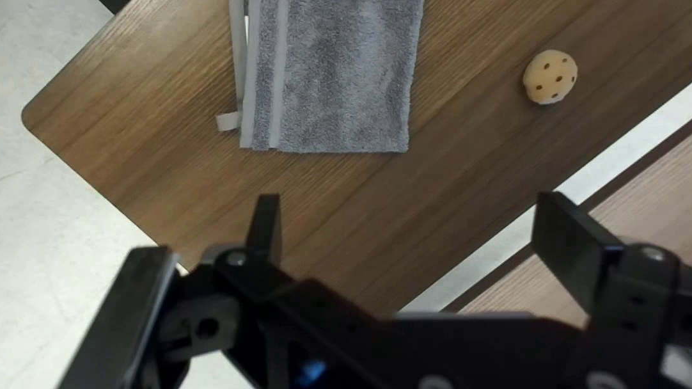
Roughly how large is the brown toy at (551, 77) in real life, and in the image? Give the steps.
Actual size ~ 4.7 cm
Edge pixels: (531, 62), (568, 91)
Apparent size = sqrt((568 - 531)**2 + (91 - 62)**2) = 47 px
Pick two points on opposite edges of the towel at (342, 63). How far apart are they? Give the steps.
Actual size ~ 16.2 cm
Edge pixels: (247, 58), (412, 68)
Apparent size = sqrt((412 - 247)**2 + (68 - 58)**2) = 165 px
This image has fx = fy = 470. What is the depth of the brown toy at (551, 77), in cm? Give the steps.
Distance from the camera = focal length * actual size / apparent size = 470 * 4.7 / 47 = 47.0 cm
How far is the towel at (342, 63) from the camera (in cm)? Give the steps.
Distance from the camera = focal length * actual size / apparent size = 470 * 16.2 / 165 = 46.1 cm
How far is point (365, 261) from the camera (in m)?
0.538
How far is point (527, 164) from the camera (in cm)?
51.4
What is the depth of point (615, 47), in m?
0.484
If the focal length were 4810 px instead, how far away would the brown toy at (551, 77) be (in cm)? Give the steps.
Distance from the camera = focal length * actual size / apparent size = 4810 * 4.7 / 47 = 481.0 cm
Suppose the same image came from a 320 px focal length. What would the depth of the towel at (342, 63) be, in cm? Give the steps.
Distance from the camera = focal length * actual size / apparent size = 320 * 16.2 / 165 = 31.4 cm
